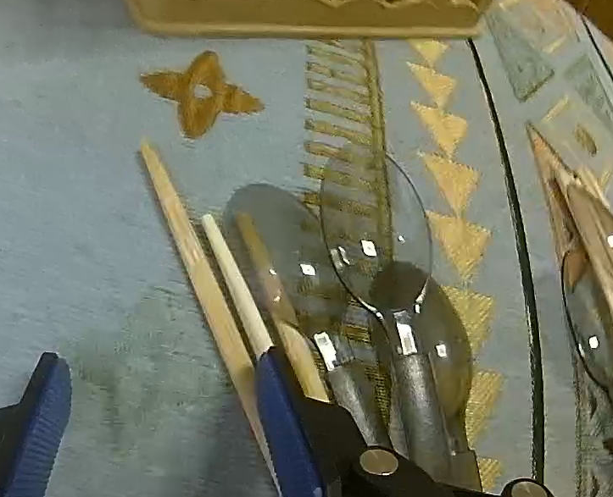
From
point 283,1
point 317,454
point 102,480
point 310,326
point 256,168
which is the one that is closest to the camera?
point 317,454

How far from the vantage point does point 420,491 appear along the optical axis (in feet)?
0.252

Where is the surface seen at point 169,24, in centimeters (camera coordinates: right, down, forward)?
(-5.0, -8.9, 18.6)

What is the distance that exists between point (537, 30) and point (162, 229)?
0.283 m

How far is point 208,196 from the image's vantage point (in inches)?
6.22

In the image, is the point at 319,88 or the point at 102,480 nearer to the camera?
the point at 102,480

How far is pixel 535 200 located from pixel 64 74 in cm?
19.4

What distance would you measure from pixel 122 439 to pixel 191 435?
0.017 m

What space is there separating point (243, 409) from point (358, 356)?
37 millimetres

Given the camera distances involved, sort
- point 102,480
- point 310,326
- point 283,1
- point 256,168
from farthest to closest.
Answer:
point 283,1, point 256,168, point 310,326, point 102,480

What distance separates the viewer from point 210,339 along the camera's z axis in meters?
0.137

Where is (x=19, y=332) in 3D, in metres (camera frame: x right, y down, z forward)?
(-0.074, 0.023, 0.120)

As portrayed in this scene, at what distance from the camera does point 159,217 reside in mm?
149

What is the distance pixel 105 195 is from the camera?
5.79 inches

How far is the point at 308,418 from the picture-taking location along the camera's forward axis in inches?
3.73

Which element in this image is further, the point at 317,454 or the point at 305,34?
the point at 305,34

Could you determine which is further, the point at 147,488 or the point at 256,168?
the point at 256,168

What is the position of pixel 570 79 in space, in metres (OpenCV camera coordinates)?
(0.168, -0.098, 0.279)

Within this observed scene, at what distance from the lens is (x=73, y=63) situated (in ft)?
0.552

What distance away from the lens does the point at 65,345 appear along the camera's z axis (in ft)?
0.402

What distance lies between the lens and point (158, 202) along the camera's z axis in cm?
15.1

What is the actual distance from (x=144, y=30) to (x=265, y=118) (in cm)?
6.3

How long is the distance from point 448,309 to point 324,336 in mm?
47
